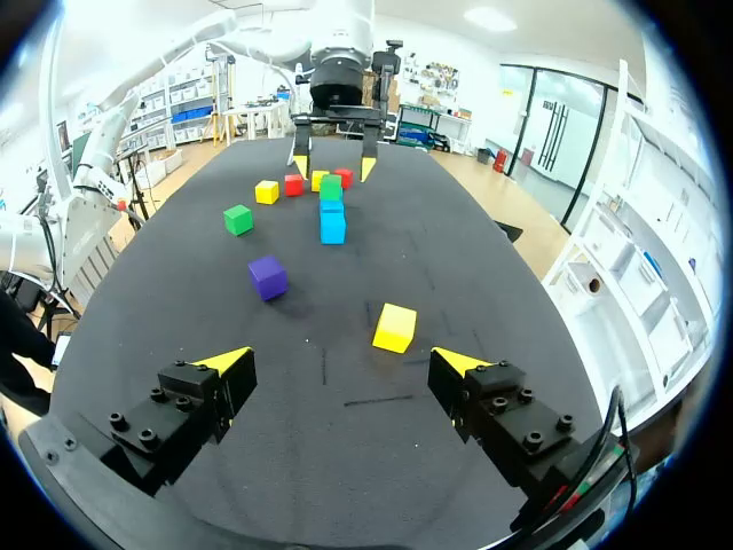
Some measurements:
What's the as-the-crow-flies distance from the solid red cube at pixel [293, 182] to the yellow cube at pixel [395, 327]?
A) 132 millimetres
B) 86 millimetres
C) 204 millimetres
D) 313 millimetres
Answer:
D
Say the depth of the green cube at pixel [237, 218].
A) 297 millimetres
B) 208 millimetres
Answer:
A
Which is more close to camera, the solid red cube at pixel [293, 182] or the yellow cube at pixel [395, 327]?
A) the yellow cube
B) the solid red cube
Answer:
A
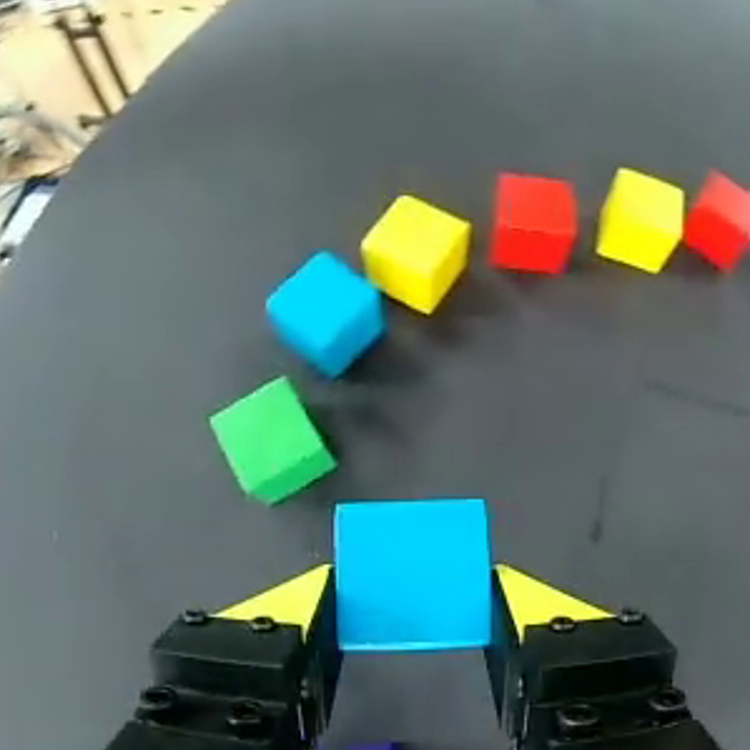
What's the as-the-crow-flies distance from the green cube at pixel [274, 450] to the blue cube at pixel [407, 560]?
A) 130 millimetres
B) 80 millimetres
C) 211 millimetres
Answer:
B
Say the depth of the yellow cube at pixel [643, 216].
A) 448 millimetres
B) 205 millimetres
Answer:
B
Which is more close to camera, the blue cube at pixel [407, 560] or the green cube at pixel [274, 450]?
A) the blue cube
B) the green cube
Answer:
A
